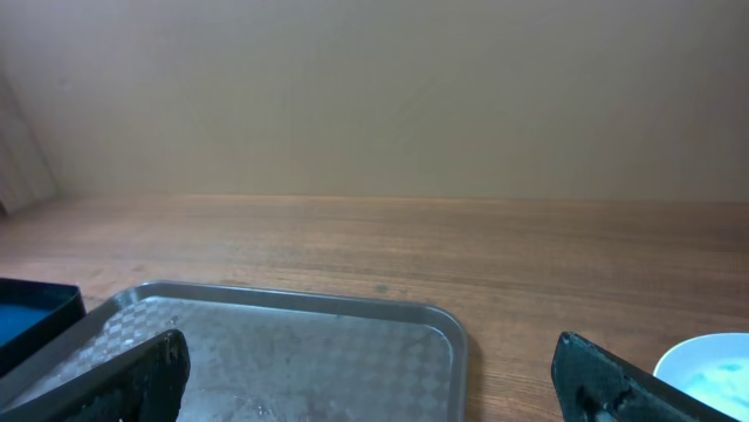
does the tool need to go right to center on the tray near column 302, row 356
No.
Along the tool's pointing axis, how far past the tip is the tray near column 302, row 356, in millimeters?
186
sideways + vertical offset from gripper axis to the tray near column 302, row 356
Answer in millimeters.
63 to the left and 194 down
